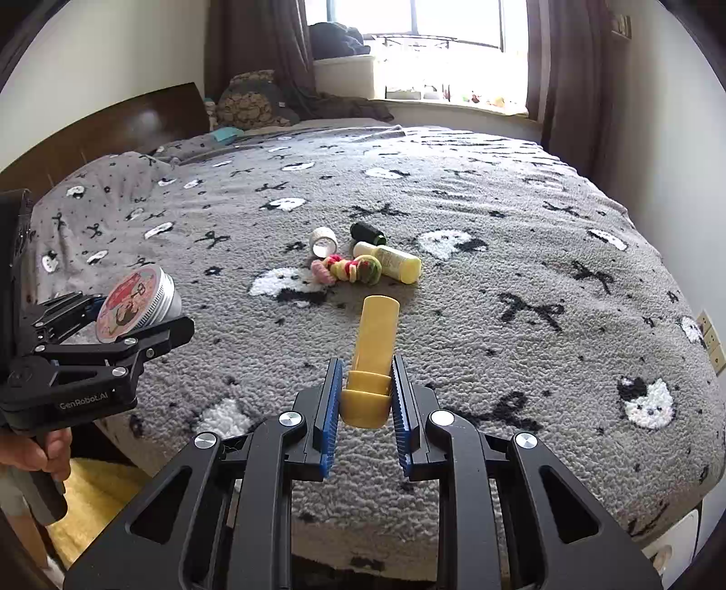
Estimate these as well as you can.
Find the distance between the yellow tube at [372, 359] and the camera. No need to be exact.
11cm
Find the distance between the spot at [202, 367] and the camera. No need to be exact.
23cm
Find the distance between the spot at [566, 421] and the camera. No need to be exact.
16cm
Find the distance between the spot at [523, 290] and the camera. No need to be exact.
28cm
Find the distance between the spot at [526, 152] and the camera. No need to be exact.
80cm
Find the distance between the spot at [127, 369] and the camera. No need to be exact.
9cm
